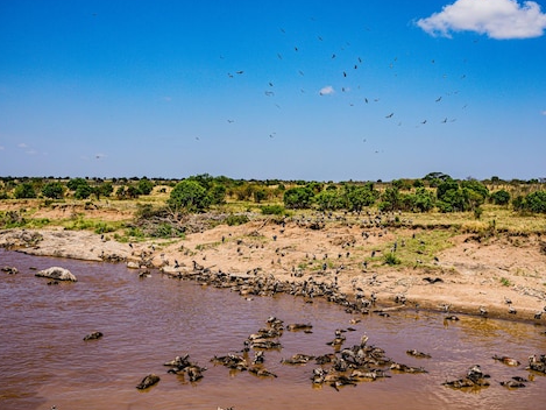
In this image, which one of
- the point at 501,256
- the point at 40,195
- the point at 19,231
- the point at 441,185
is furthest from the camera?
the point at 40,195

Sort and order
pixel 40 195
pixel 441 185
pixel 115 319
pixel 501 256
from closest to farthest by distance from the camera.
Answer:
pixel 115 319, pixel 501 256, pixel 441 185, pixel 40 195

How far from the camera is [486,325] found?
17015mm

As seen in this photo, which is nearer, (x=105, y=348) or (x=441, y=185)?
(x=105, y=348)

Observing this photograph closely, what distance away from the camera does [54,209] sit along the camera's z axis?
4492cm

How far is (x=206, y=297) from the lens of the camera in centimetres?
2096

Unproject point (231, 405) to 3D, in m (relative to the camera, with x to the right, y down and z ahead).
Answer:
(-0.98, 4.74, 10.97)

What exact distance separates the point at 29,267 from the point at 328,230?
17.6m

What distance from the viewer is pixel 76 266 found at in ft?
90.8

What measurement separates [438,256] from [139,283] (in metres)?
15.5

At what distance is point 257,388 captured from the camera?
11.9 m

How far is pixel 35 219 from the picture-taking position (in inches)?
1650

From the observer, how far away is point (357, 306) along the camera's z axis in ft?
62.1

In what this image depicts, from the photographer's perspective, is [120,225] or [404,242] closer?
[404,242]

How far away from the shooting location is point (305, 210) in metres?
41.8

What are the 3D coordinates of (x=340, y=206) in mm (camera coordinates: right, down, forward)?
(6311, 167, 42523)

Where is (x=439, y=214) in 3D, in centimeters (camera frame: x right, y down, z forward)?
(1331, 80, 3611)

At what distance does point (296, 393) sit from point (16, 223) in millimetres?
36541

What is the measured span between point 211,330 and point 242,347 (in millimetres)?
2160

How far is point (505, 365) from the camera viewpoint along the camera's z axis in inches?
530

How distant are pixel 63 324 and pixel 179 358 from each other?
6411 mm

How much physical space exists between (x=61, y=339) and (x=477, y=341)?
13917 mm

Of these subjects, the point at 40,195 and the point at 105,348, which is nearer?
the point at 105,348
